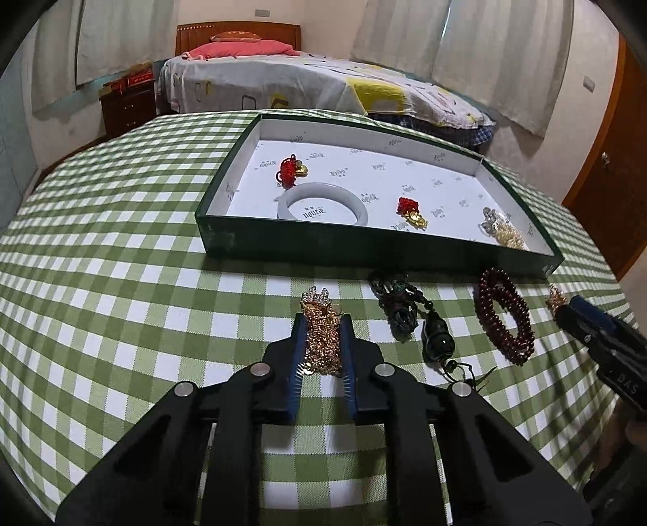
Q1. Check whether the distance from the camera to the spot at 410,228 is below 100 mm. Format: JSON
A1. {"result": false}

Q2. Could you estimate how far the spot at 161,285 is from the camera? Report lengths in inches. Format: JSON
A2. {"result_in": 5.2}

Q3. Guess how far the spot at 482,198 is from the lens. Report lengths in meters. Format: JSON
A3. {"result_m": 0.282}

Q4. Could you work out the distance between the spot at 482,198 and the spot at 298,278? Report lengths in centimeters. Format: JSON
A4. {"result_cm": 28.1}

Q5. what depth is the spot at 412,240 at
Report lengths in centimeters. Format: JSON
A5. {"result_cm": 14.4}

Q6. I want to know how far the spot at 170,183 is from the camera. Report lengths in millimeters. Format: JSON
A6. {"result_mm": 205}

